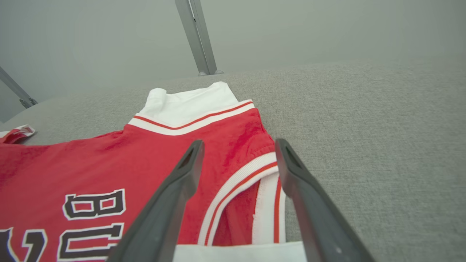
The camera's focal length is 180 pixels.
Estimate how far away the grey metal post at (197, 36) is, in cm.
60.9
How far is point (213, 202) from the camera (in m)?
0.138
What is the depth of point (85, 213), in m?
0.158
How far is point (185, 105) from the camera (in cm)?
24.3
